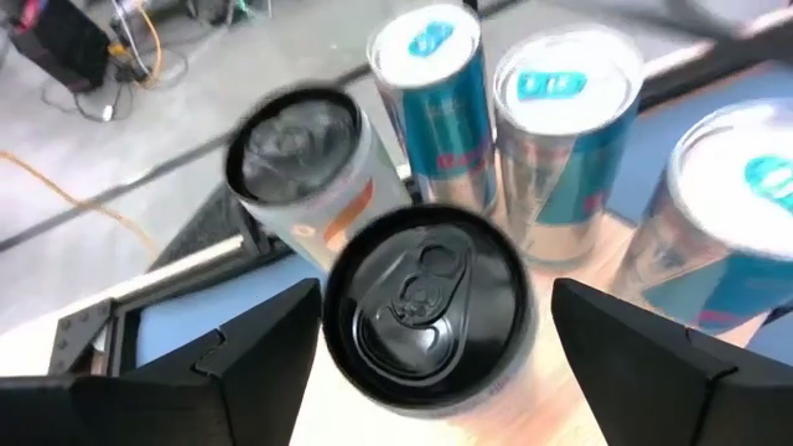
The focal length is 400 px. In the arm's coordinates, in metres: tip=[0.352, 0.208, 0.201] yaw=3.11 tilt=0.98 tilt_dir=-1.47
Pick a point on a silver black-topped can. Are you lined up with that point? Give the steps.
Silver black-topped can: pixel (426, 297)
Where the gripper would land if lowered straight down: (437, 297)
Gap right in the image ≈ -0.003 m
Gap up in the image ≈ 0.001 m
Image right, in the arm's axes = (cos(yaw), sin(yaw)) = (cos(3.11), sin(3.11)) = (-1.000, 0.032)
Image up, in the arm's axes = (-sin(yaw), cos(yaw)) = (-0.032, -1.000)
Move = gap right × image right + gap up × image up = -0.003 × (-1.000, 0.032) + 0.001 × (-0.032, -1.000) = (0.003, -0.001) m
Target = tip + move = (0.352, 0.208) + (0.003, -0.001) = (0.355, 0.207) m
Length of the move = √(0.003² + (-0.001)²) = 0.003 m
Lined up (within 0.02 m)? 0.003 < 0.02, so yes
